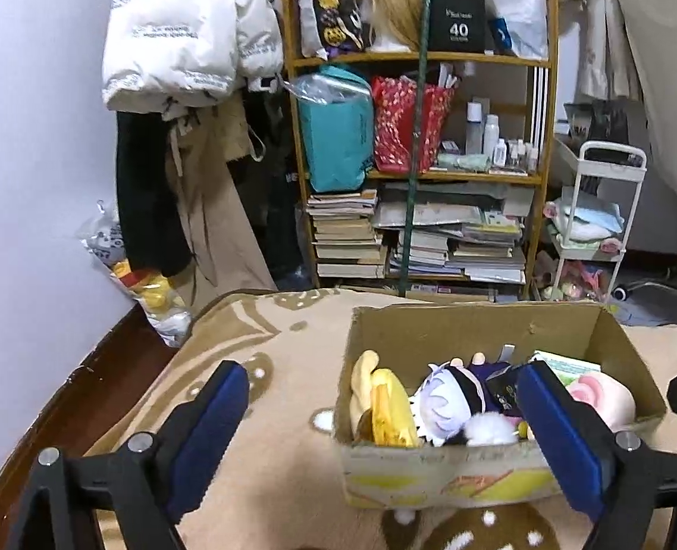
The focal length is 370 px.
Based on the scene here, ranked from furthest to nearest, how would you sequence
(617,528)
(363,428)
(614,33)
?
(614,33)
(363,428)
(617,528)

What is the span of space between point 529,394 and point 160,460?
0.331ft

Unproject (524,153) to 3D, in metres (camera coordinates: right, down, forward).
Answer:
(0.521, -0.347, 0.906)

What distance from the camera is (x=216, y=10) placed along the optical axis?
56.1cm

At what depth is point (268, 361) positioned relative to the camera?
1.399 ft

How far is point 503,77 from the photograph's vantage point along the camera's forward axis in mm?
954

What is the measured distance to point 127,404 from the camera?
0.956m

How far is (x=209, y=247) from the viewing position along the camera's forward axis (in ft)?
3.433

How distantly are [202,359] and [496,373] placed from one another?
363mm

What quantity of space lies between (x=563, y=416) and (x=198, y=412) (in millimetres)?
92

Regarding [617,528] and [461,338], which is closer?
[617,528]

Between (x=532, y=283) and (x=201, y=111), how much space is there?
1115 mm

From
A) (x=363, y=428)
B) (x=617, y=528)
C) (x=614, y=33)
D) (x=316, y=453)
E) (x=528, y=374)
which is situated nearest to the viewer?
(x=617, y=528)

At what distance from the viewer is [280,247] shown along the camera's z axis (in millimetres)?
1182

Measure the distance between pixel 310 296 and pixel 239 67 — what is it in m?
0.581

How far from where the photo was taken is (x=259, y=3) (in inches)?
25.80

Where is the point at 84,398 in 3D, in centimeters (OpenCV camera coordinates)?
(-82.4, 39.2, 91.7)

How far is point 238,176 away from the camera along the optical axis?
1.055 m

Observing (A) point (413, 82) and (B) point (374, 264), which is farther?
(B) point (374, 264)

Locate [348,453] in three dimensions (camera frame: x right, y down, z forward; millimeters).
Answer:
(4, 109, 205)

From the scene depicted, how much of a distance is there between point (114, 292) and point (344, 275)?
30.17 inches

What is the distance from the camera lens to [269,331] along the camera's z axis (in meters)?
0.486

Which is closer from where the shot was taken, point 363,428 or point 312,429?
point 363,428
